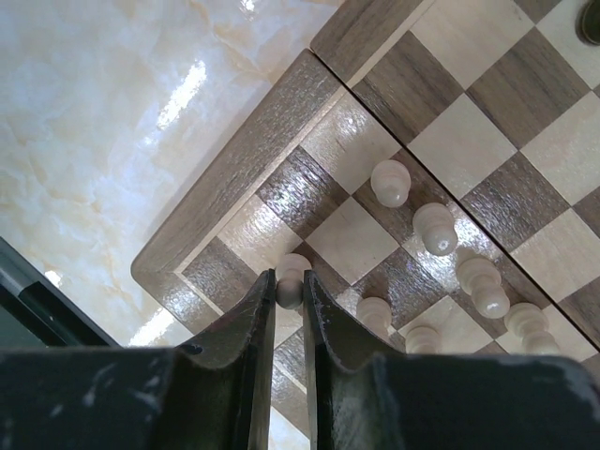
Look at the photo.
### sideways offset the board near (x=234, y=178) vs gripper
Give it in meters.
That's 0.025 meters left.

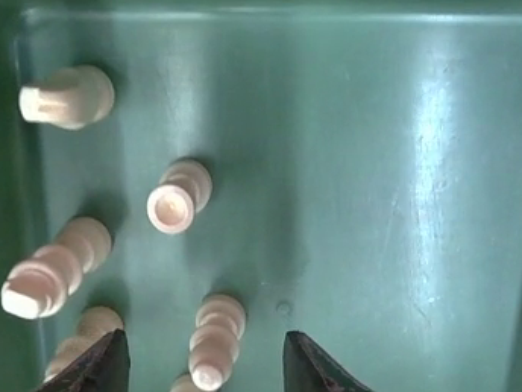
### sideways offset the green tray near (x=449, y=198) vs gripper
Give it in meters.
That's 0.075 meters right.

